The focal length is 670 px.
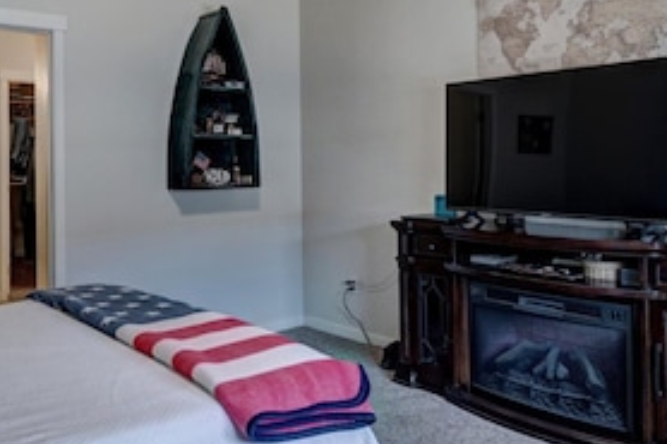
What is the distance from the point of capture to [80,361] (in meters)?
1.84

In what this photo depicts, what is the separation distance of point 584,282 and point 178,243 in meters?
2.39

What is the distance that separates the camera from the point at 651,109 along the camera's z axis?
2.68 m

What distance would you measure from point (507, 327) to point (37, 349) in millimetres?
2094

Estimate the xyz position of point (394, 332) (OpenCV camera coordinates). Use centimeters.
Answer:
(36, 65, 422)

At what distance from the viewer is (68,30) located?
359 cm

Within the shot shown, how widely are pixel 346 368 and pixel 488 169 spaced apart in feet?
6.00

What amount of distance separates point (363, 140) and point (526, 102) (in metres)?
1.38

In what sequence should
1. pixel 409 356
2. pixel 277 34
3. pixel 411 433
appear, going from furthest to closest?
pixel 277 34
pixel 409 356
pixel 411 433

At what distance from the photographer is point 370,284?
434cm

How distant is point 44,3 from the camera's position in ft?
11.4

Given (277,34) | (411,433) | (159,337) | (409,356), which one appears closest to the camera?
(159,337)

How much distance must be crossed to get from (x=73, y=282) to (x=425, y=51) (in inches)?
94.9

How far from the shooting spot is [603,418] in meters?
2.92

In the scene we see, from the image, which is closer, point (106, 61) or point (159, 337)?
point (159, 337)

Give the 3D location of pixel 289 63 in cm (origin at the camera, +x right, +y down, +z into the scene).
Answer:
(-32, -114, 464)

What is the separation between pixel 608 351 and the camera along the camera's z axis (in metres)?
2.89

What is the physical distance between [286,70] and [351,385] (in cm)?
330

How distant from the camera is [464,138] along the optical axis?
3418 millimetres

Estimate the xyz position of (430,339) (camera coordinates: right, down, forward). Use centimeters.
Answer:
(49, 58, 354)

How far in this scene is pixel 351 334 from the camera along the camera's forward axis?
450cm

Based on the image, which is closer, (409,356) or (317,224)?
(409,356)

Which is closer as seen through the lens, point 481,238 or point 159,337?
point 159,337
